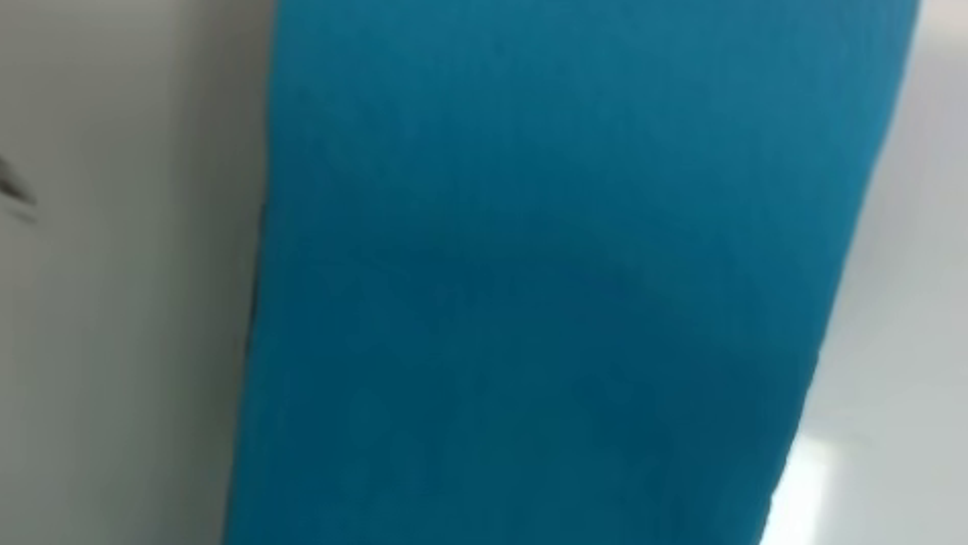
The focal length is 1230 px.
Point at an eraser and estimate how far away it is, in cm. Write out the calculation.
Location: (572, 350)
Opposite edges: (245, 399), (787, 454)
Span in pixels = √((787 - 245)² + (454 - 399)²) = 545 px
Real span ≈ 4.9 cm
Depth = focal length × real span / span in pixels = 1230 × 4.9 / 545 = 11.1 cm
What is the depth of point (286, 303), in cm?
10.6
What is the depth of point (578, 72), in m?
0.10
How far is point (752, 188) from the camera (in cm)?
10.5
